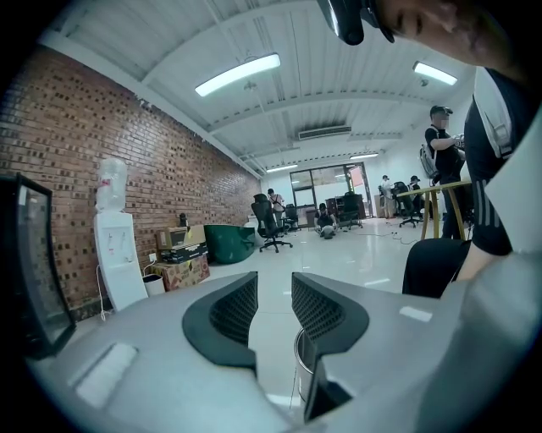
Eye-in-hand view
At what distance from the camera does point x=295, y=136 appear?
A. 6.15 meters B. 3.20 meters
B. 3.20 meters
Does point x=235, y=150 appear deeper in the image than point x=218, y=189?
A. No B. Yes
B. Yes
i need the depth for point x=247, y=239
A. 1.42 meters B. 2.34 meters
B. 2.34 meters
